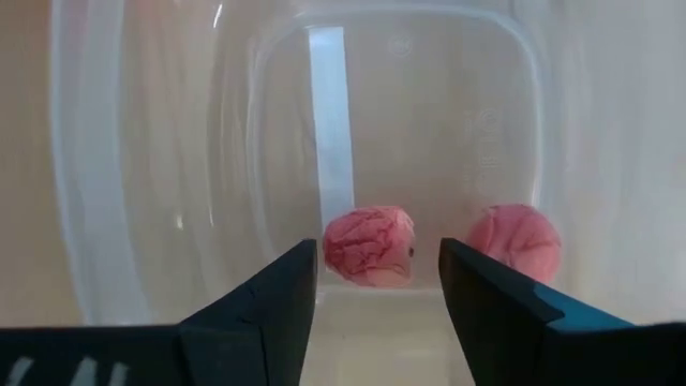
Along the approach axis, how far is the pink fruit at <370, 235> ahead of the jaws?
6 millimeters
